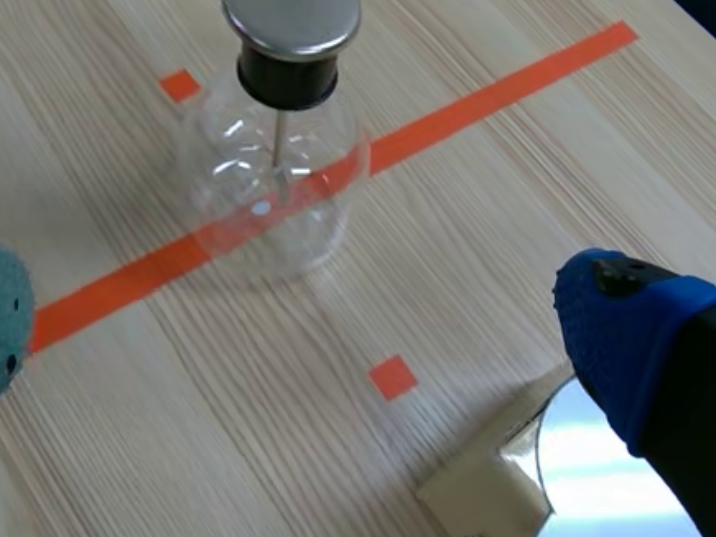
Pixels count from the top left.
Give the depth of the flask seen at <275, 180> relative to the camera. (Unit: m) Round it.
0.28 meters.
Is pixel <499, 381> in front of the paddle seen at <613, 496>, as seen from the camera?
No.
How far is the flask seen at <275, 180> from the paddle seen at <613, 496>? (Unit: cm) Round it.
18 centimeters.
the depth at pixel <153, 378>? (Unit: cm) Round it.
31 centimeters.
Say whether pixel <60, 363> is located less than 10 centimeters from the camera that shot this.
No.
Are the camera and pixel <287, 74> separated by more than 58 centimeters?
No.
